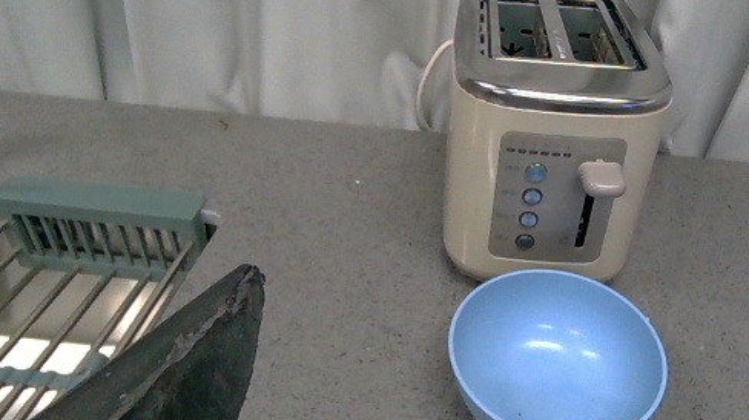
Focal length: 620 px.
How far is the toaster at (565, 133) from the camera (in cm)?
42.6
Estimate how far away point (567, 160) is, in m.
0.41
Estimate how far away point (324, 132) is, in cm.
68.2
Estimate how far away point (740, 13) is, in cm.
59.4
